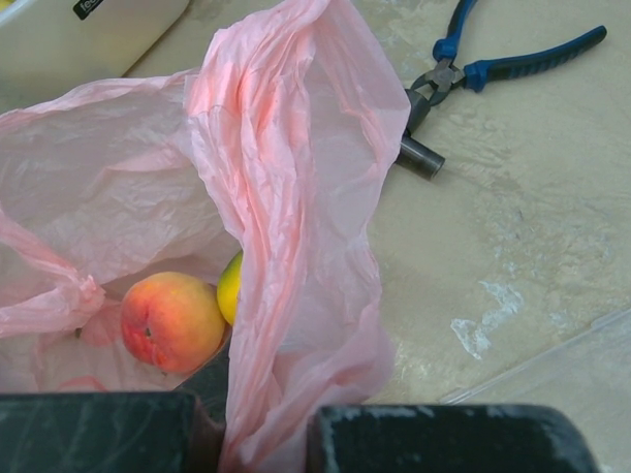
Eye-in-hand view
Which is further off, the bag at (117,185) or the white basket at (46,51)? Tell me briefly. The white basket is the more distant one.
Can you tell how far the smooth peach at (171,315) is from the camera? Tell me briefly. Its depth is about 12 inches.
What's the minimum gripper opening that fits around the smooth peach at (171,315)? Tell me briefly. I'd estimate 3 inches.
